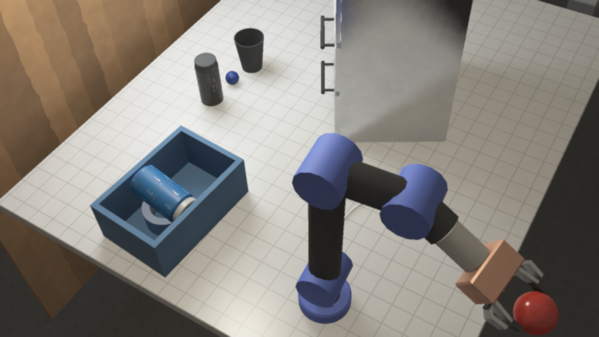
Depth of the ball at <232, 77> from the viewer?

6.1 feet

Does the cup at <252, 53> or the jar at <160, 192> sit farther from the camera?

The cup

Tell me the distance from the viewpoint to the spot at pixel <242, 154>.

5.7 feet

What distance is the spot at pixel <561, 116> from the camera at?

5.8 feet

